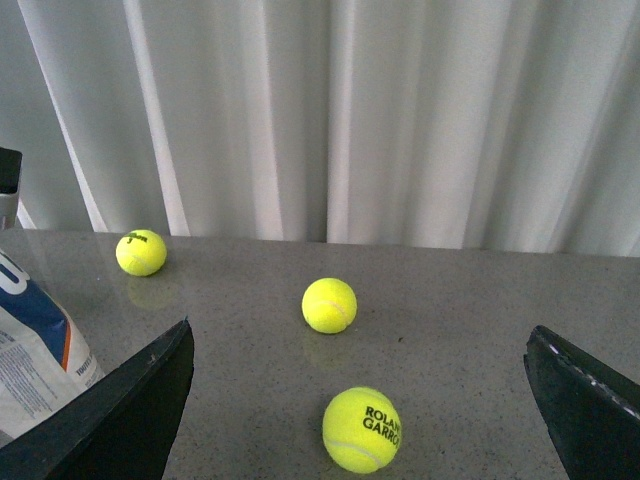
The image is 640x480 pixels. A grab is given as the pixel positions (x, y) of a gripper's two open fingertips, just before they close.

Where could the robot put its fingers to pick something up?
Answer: [[296, 312], [361, 302]]

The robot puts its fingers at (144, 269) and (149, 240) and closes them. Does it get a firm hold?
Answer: Yes

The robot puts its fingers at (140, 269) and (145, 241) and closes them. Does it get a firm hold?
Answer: Yes

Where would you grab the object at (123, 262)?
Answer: [[110, 257], [172, 249]]

